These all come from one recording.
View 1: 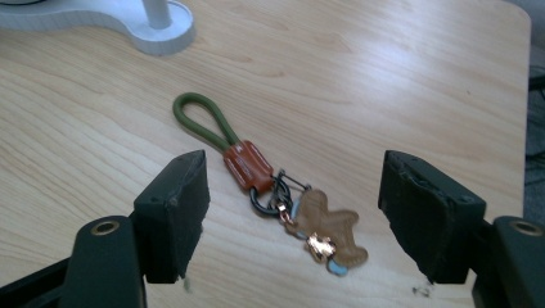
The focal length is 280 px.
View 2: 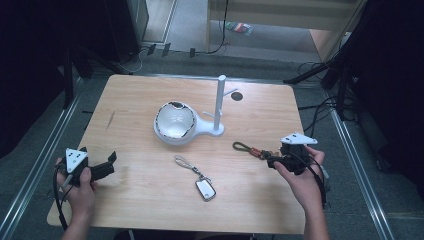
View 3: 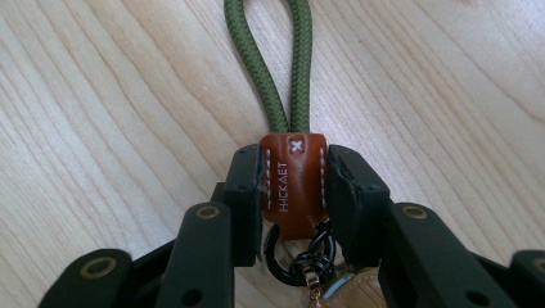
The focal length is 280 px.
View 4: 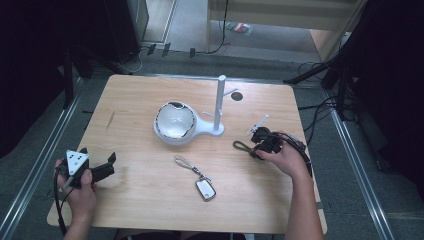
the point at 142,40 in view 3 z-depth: 11 centimeters
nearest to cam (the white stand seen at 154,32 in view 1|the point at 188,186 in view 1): the point at 188,186 in view 1
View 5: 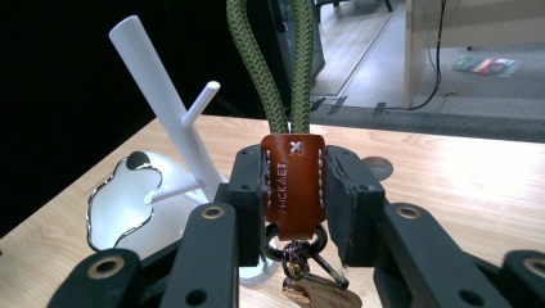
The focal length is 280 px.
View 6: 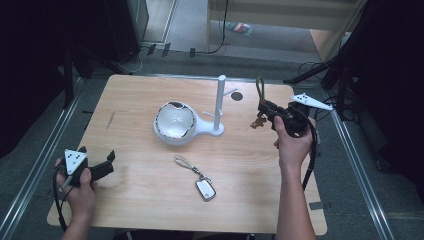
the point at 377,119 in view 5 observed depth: 150 centimeters
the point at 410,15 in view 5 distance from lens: 118 centimeters
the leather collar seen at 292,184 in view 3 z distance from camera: 9 centimeters
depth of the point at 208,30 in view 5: 121 centimeters
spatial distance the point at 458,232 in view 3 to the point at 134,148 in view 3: 14 centimeters
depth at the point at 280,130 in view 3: 9 centimeters
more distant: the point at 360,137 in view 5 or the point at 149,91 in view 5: the point at 360,137 in view 5
